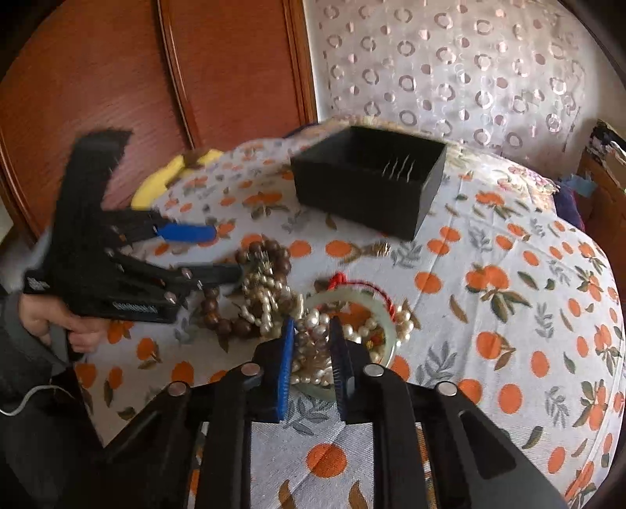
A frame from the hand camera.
Taking the spot at x=456, y=317 as the closer one, how much farther is the spot at x=241, y=296?
(1) 4 centimetres
(2) 2 centimetres
Answer: 1
Give me the depth of the spot at x=440, y=259.
(1) 11 centimetres
(2) 18 centimetres
Answer: 2
Depth reading at the spot at x=358, y=211?
(1) 154 centimetres
(2) 41 centimetres
(3) 79 centimetres
(4) 21 centimetres
Answer: 4
Depth of the spot at x=312, y=334 from the viewer?
(1) 3 centimetres
(2) 4 centimetres
(3) 7 centimetres
(4) 12 centimetres
Answer: 4
Say whether the spot at x=493, y=246 sits closer to the lens than the spot at x=434, y=300 does.
(1) No
(2) Yes
Answer: 1
